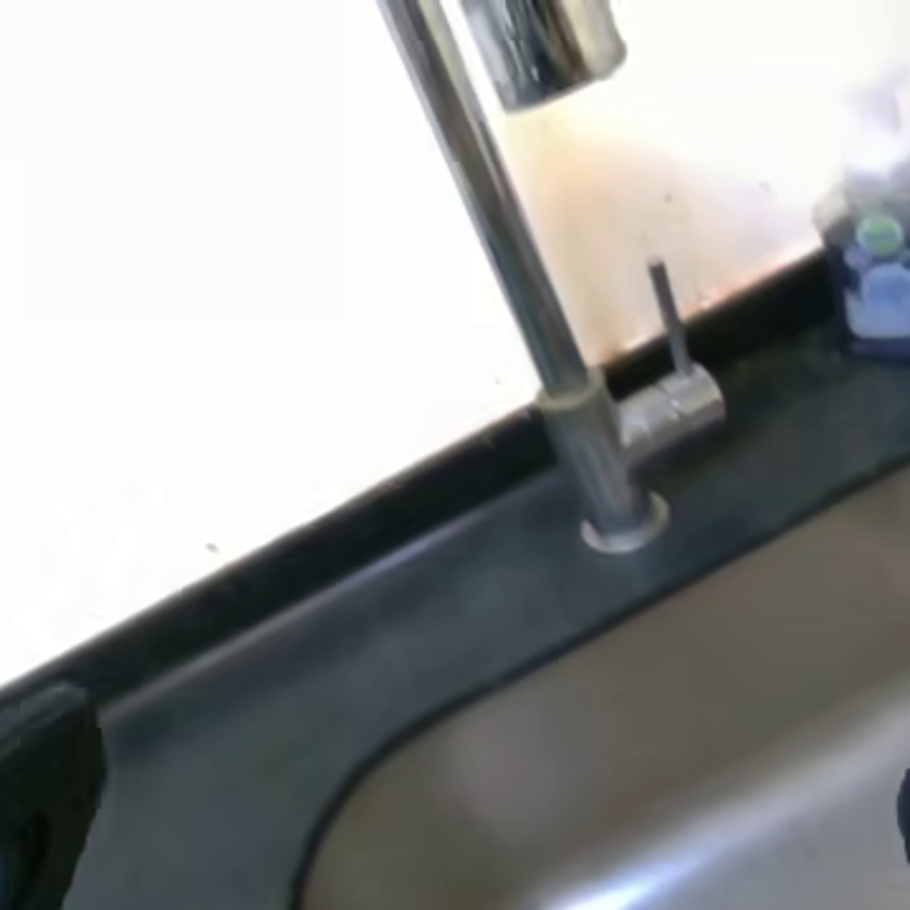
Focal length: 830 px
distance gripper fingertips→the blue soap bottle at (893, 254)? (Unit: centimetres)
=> 31.1 centimeters
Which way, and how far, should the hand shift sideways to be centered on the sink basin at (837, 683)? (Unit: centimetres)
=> Right by 12.8 centimeters
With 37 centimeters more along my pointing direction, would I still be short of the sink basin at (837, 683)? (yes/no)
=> No
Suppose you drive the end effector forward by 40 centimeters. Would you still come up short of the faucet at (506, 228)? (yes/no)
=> No
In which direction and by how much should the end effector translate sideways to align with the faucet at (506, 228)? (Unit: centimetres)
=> Left by 1.5 centimeters
